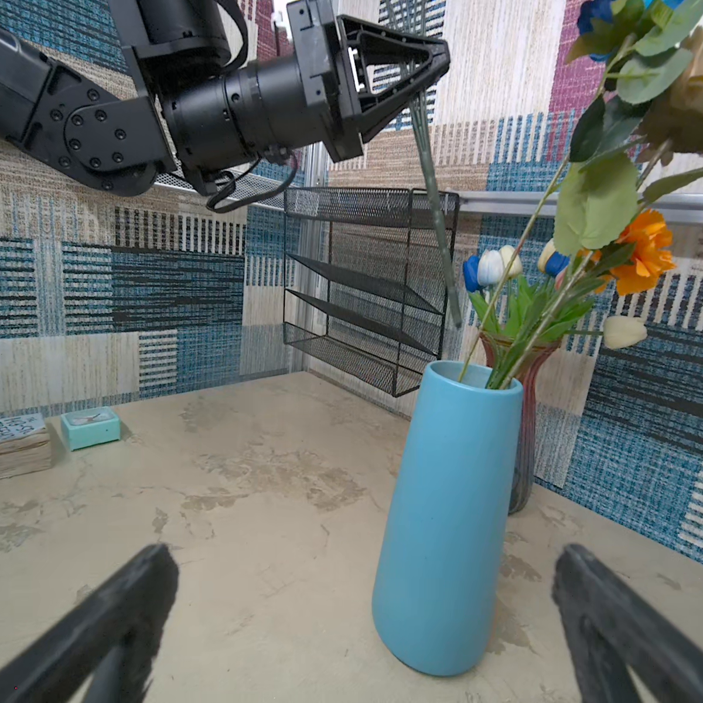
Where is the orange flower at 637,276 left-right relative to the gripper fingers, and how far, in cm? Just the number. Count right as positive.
21.7
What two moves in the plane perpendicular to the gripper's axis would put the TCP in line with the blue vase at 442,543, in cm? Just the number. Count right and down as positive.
(5.8, 15.6)
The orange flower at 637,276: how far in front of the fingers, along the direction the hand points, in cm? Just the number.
23.5
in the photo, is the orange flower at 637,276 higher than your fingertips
Yes
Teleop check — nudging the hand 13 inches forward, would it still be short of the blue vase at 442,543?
No
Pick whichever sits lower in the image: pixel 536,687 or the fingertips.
Pixel 536,687
